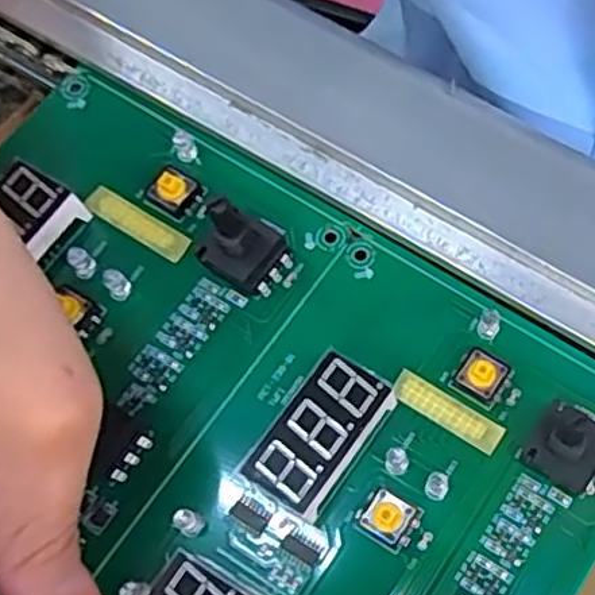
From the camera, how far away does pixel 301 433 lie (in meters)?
0.190

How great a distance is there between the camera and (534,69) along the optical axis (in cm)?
23.8

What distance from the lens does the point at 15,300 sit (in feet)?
0.537

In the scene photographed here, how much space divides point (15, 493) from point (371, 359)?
0.290 feet

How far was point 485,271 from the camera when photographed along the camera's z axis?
0.207m

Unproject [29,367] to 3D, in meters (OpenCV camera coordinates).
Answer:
(-0.048, 0.014, 0.159)

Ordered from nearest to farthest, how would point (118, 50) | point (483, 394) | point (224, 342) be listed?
1. point (483, 394)
2. point (224, 342)
3. point (118, 50)

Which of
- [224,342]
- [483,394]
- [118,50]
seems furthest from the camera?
[118,50]

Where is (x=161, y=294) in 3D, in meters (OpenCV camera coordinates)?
(-0.035, 0.001, 0.226)

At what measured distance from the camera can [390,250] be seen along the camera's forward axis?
221 mm

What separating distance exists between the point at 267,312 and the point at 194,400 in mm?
30

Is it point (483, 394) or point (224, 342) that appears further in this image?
point (224, 342)

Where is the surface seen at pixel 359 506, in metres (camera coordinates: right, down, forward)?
(0.015, 0.052, 0.191)

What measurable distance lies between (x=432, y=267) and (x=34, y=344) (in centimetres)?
10.3

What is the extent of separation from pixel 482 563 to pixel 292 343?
0.076 m

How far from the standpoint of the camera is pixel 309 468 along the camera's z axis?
0.186 meters

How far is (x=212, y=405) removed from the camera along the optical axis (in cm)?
21.0

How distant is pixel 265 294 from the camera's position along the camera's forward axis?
8.69 inches

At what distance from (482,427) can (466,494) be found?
18mm

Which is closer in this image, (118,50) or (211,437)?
(211,437)

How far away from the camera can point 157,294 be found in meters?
0.226

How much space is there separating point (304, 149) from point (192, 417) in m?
0.081
